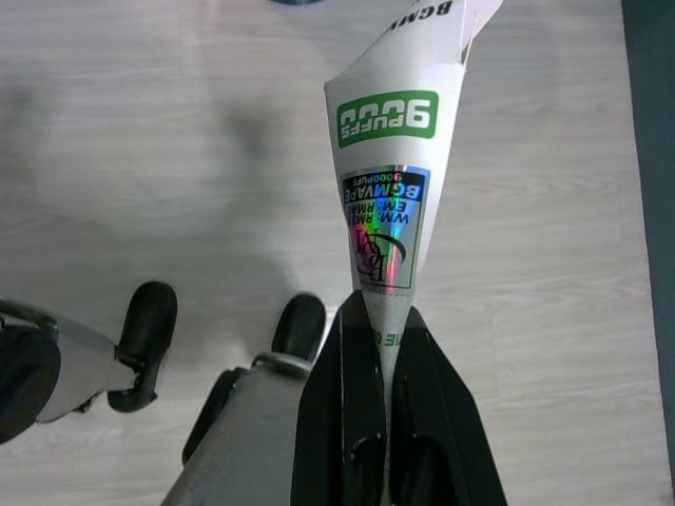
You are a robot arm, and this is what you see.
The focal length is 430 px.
The spot at <240, 104> is at a depth of six hundred seventy-two millimetres.
In camera coordinates, the spot at <372, 123> has a depth of eighty-one millimetres.
From where the picture was taken, the spot at <631, 289> is about six hundred ninety millimetres away.
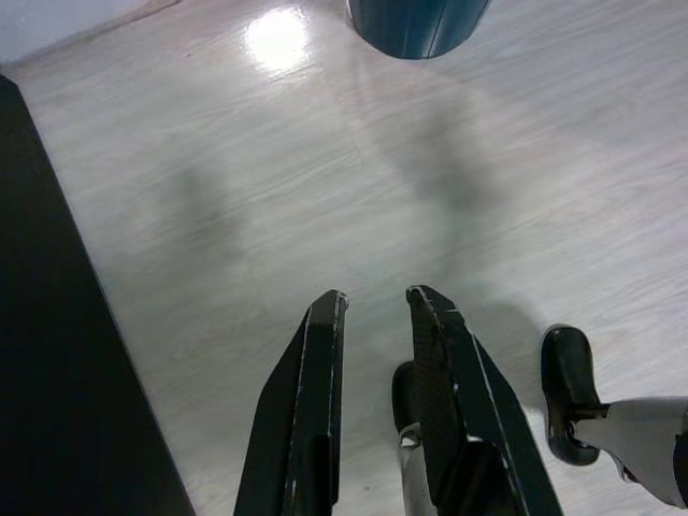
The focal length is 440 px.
The spot at <259, 343> is at a depth of six hundred eighty-three millimetres.
In camera coordinates, the spot at <70, 201> has a depth of seven hundred twenty millimetres.
From where the picture was taken, the spot at <301, 285> is about six hundred eighty-seven millimetres away.
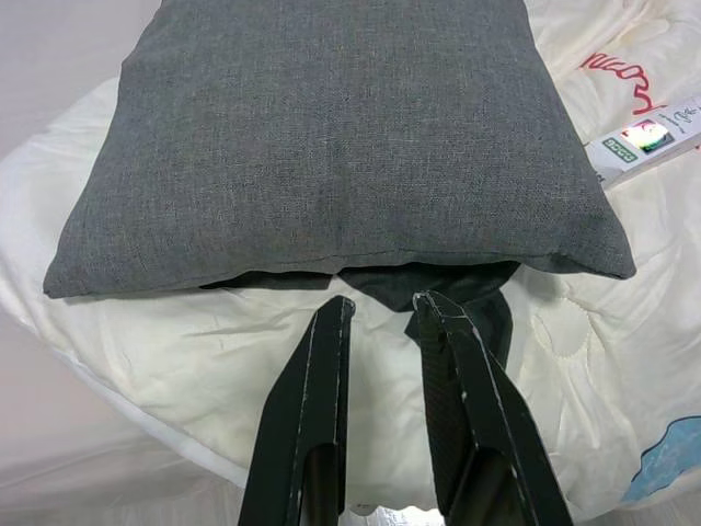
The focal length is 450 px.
The spot at <367, 230> is at a depth of two hundred fifteen millimetres.
In camera coordinates, the spot at <513, 209> has a depth of one hundred ninety-nine millimetres.
From where the picture was taken, the spot at <620, 480> is about two hundred ninety millimetres away.
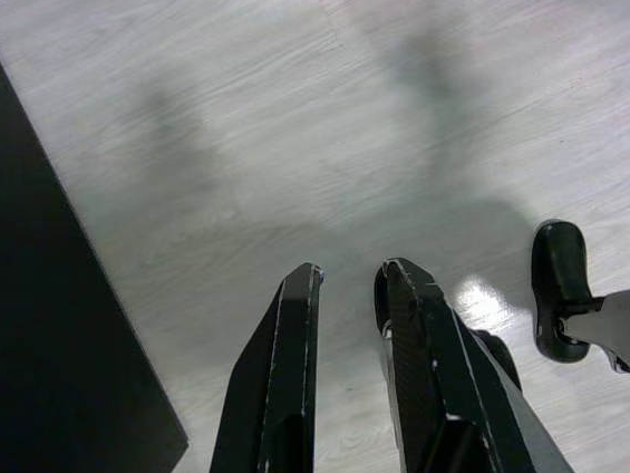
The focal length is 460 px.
The spot at <262, 189> is at a depth of six hundred sixty-three millimetres.
In camera coordinates, the spot at <301, 355> has a depth of seventy-five millimetres.
From where the picture was taken, the spot at <88, 146> is about six hundred eighty-three millimetres away.
